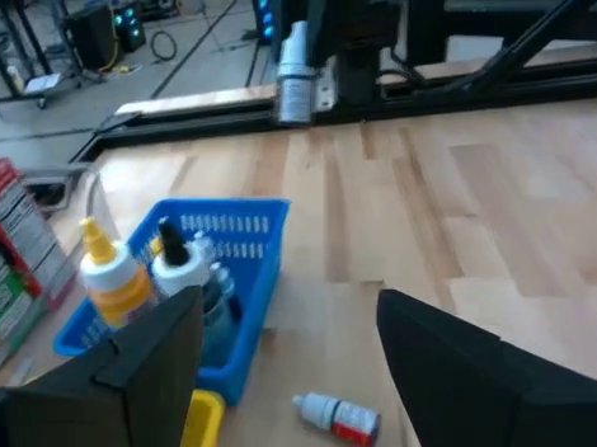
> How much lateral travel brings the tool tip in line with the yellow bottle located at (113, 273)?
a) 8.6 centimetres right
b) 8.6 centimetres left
b
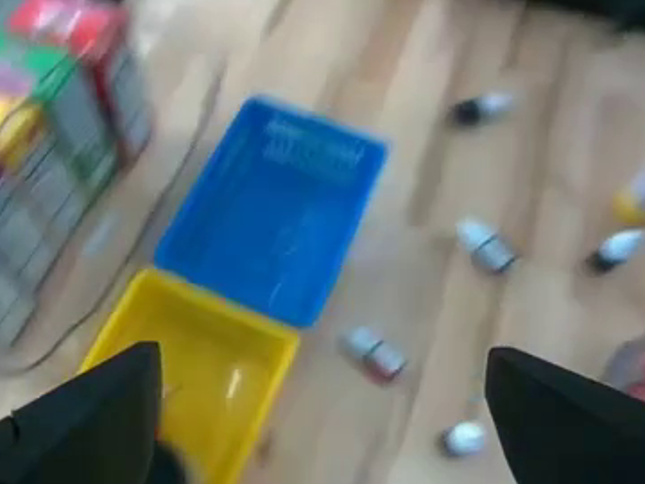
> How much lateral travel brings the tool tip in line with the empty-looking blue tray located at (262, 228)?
2.0 centimetres left
